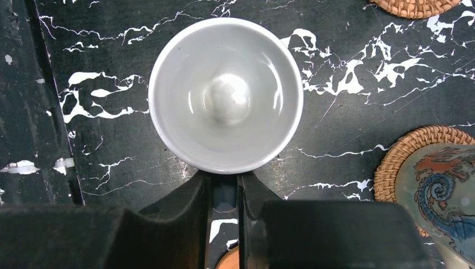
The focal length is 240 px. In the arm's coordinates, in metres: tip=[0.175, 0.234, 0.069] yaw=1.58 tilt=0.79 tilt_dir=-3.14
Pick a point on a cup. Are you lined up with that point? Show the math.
Cup: pixel (226, 93)
Where the gripper would land, going straight down: (225, 165)
Gap right in the picture: about 0.001 m
Gap up in the picture: about 0.043 m
Picture right, in the arm's axes = (cos(yaw), sin(yaw)) = (cos(1.58), sin(1.58)) = (-0.009, 1.000)
Picture up, in the arm's axes = (-sin(yaw), cos(yaw)) = (-1.000, -0.009)
Move = gap right * picture right + gap up * picture up = 0.001 * (-0.009, 1.000) + 0.043 * (-1.000, -0.009) = (-0.043, 0.001) m
Target = tip + move = (0.175, 0.234) + (-0.043, 0.001) = (0.132, 0.235) m
Length of the move = sqrt((-0.043)^2 + 0.001^2) = 0.043 m
Lined up (within 0.02 m)? 0.043 >= 0.02, so no
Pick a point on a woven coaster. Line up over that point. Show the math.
Woven coaster: pixel (431, 134)
Where the gripper would land, going straight down: (225, 165)
Gap right in the picture: about 0.171 m
Gap up in the picture: about 0.014 m
Picture right, in the arm's axes = (cos(yaw), sin(yaw)) = (cos(1.58), sin(1.58)) = (-0.009, 1.000)
Picture up, in the arm's axes = (-sin(yaw), cos(yaw)) = (-1.000, -0.009)
Move = gap right * picture right + gap up * picture up = 0.171 * (-0.009, 1.000) + 0.014 * (-1.000, -0.009) = (-0.016, 0.171) m
Target = tip + move = (0.175, 0.234) + (-0.016, 0.171) = (0.159, 0.405) m
Length of the move = sqrt((-0.016)^2 + 0.171^2) = 0.172 m
Lined up to begin with (within 0.02 m)? 0.172 >= 0.02, so no
